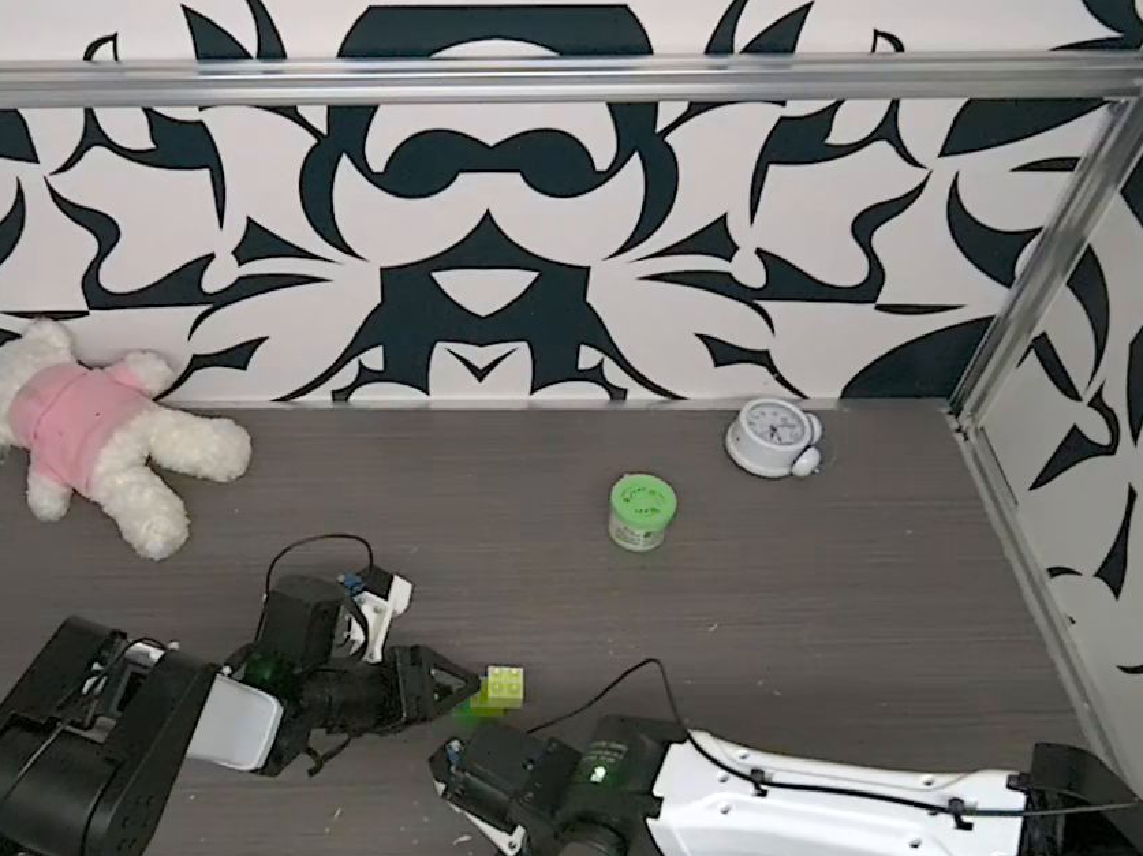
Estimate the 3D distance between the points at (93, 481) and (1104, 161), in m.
1.060
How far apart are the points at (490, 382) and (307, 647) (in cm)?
53.2
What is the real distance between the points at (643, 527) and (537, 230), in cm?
33.5
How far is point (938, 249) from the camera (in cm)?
111.9
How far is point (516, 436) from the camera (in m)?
1.222
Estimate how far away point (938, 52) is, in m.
0.956
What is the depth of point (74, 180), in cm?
103.9
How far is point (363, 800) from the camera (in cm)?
92.5
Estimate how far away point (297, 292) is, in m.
1.152
